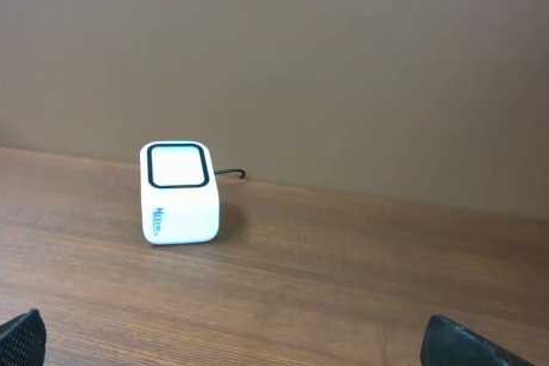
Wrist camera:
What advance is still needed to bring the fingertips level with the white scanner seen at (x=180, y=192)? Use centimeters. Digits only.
33.4
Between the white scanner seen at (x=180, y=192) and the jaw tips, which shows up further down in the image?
the jaw tips
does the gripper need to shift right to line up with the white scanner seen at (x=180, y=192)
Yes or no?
no
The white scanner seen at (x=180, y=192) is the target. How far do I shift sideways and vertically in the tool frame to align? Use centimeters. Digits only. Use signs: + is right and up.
[-6.4, -11.8]
